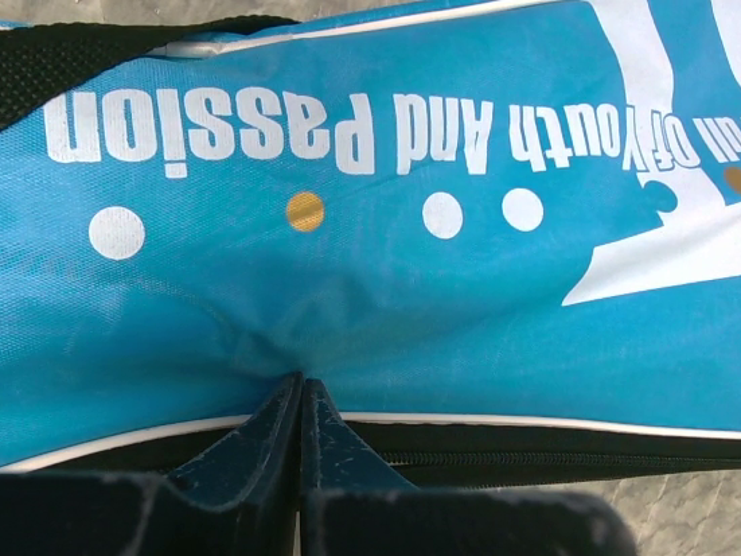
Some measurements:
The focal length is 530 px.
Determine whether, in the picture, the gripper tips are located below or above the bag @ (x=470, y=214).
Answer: Below.
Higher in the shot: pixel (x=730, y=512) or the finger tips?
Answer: The finger tips.
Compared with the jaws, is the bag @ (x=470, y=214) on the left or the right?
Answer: Right.
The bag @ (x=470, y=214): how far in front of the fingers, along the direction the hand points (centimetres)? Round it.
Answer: Around 3 cm.
